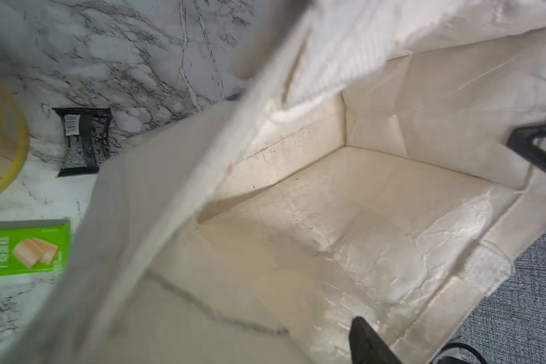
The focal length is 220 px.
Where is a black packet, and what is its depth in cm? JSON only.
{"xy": [83, 141], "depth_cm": 25.0}
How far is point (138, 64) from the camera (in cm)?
30.4
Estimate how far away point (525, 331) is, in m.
0.53
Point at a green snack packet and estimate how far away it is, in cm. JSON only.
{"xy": [12, 253], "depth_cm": 22.0}
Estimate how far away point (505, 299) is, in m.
0.56
